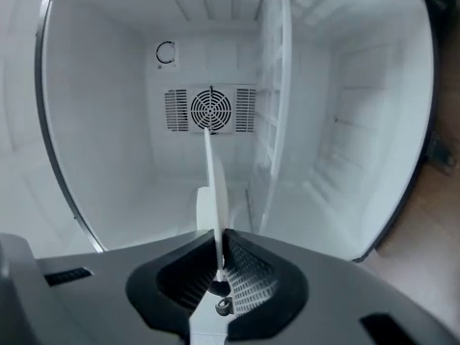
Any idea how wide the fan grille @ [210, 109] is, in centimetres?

8.3 cm

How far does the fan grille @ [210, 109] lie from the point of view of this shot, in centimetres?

27.6 cm.

